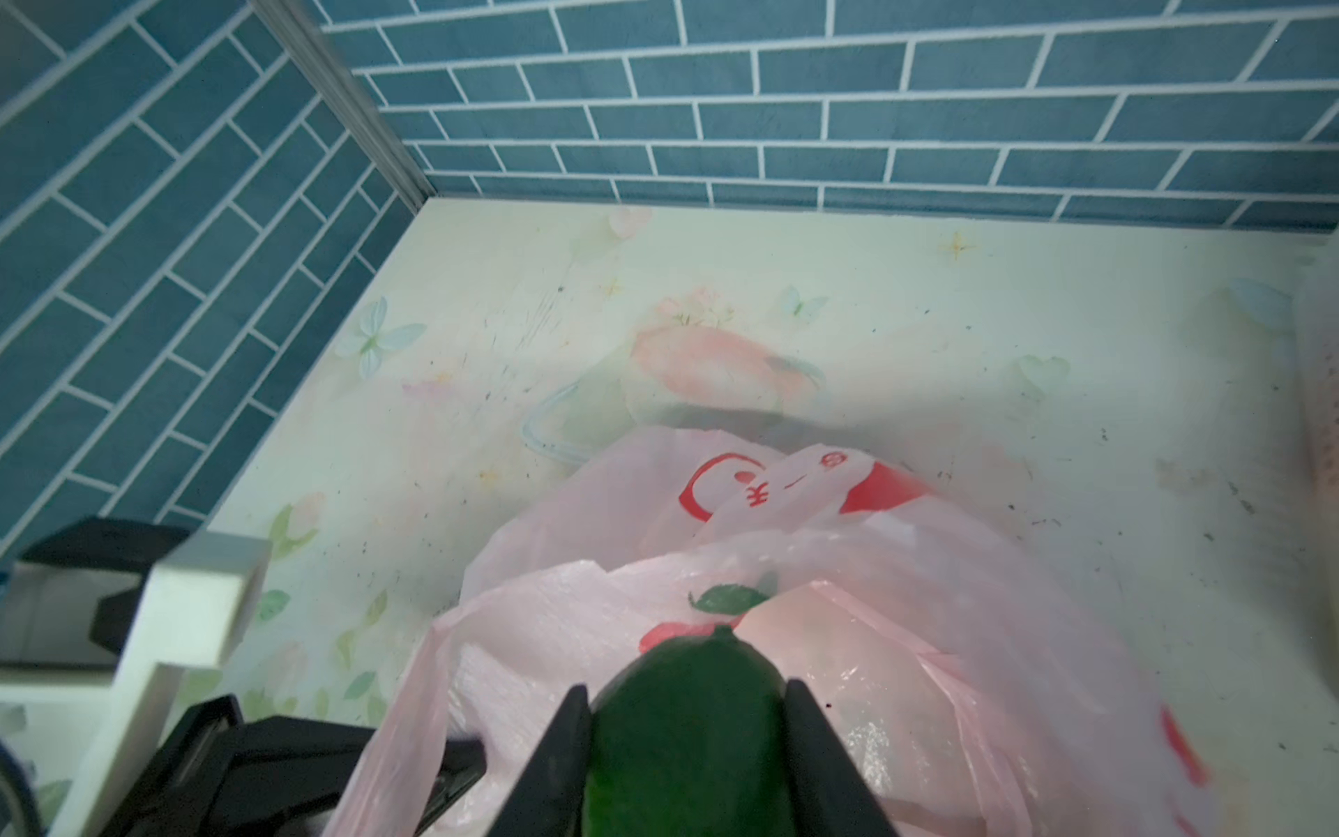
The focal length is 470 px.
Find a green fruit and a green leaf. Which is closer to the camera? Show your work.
Green fruit: at (685, 774), depth ≈ 7.2 cm
Green leaf: at (365, 678), depth ≈ 37.0 cm
Depths: 7.2 < 37.0
Answer: green fruit
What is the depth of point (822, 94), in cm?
43.0
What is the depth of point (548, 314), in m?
0.507
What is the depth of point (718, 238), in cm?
50.7
